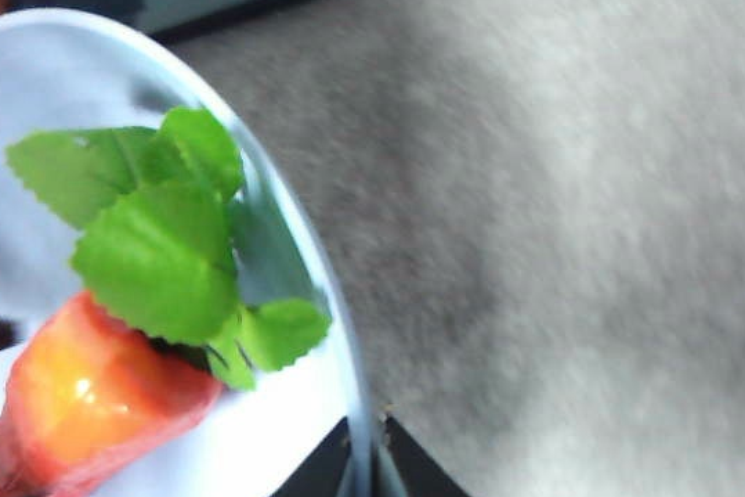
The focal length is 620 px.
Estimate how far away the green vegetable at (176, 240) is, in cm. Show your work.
Real size: about 5.7 cm
Edges: (106, 128), (256, 368)
Size in pixels = sqrt((256 - 106)^2 + (368 - 128)^2) = 283 px
Distance = focal length * real size / size in pixels = 620 * 5.7 / 283 = 12.5 cm
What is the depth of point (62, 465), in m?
0.158
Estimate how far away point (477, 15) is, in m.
0.173
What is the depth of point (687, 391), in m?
0.145
